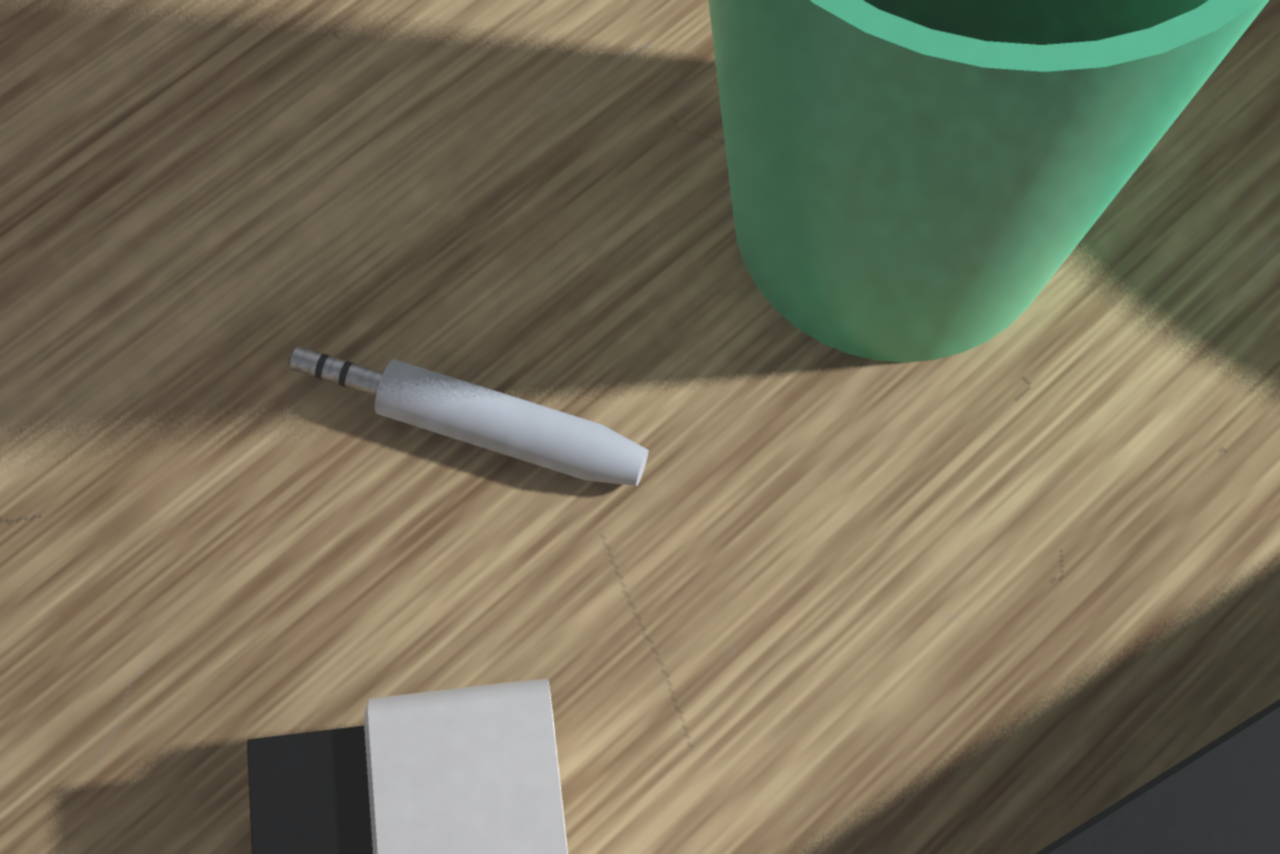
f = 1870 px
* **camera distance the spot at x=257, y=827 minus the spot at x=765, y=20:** 0.03 m
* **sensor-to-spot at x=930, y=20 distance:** 0.27 m
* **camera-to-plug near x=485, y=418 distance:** 0.25 m
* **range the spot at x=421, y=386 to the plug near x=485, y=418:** 0.01 m
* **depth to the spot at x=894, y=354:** 0.26 m
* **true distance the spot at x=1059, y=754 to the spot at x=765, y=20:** 0.11 m
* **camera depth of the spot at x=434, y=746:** 0.22 m
